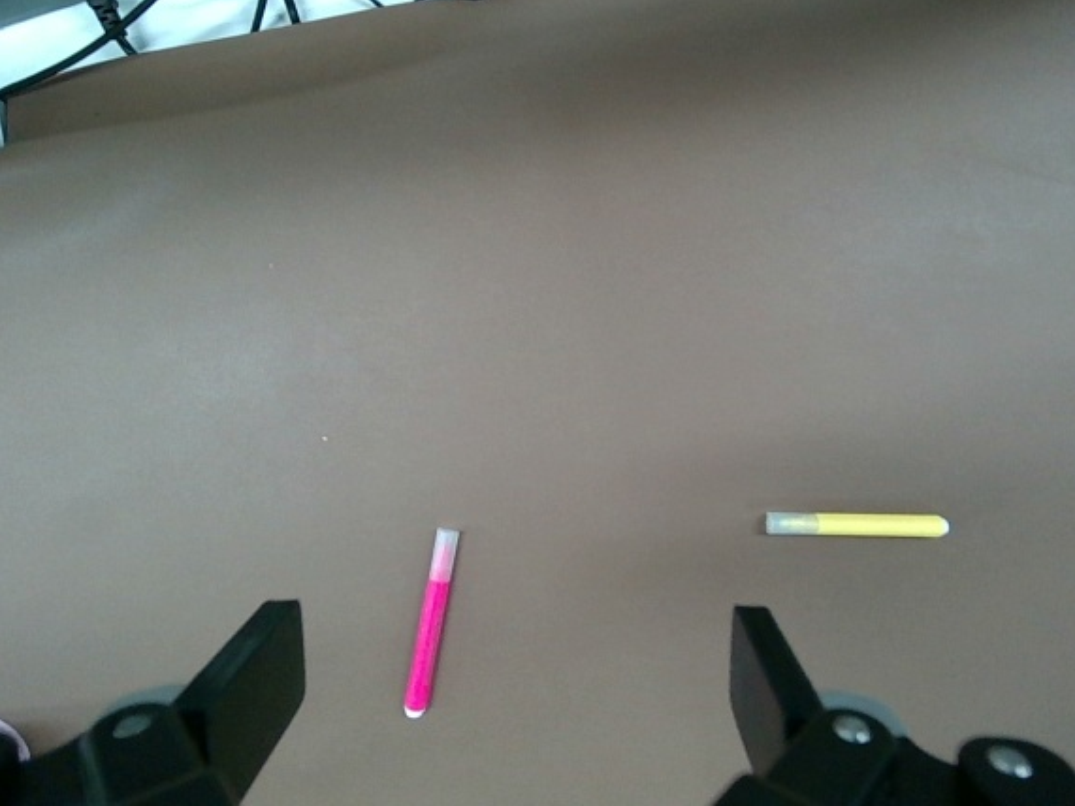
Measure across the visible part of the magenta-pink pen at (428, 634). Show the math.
Actual size ~ 13.5 cm
Endpoints: (414, 718), (447, 529)
Size in pixels = sqrt((447 - 414)**2 + (718 - 529)**2) = 192 px
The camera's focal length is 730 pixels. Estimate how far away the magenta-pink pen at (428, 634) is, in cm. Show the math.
Depth = focal length * actual size / size in pixels = 730 * 13.5 / 192 = 51.3 cm
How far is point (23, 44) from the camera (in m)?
0.537
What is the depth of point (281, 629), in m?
0.138
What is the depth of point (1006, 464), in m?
0.546
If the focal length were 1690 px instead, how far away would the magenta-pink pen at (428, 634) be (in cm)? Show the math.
Depth = focal length * actual size / size in pixels = 1690 * 13.5 / 192 = 118.8 cm
